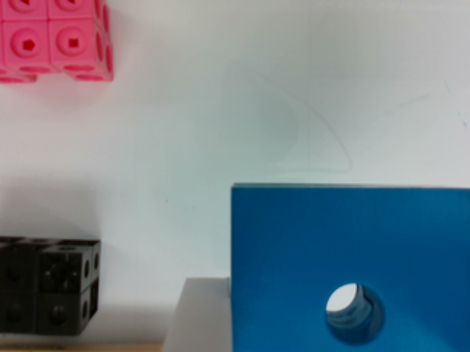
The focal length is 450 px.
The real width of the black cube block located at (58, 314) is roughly twenty-two millimetres.
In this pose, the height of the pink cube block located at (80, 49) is thirty-nine millimetres.
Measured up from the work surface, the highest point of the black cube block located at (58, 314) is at thirty-eight millimetres.
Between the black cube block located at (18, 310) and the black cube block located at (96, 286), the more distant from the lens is the black cube block located at (96, 286).
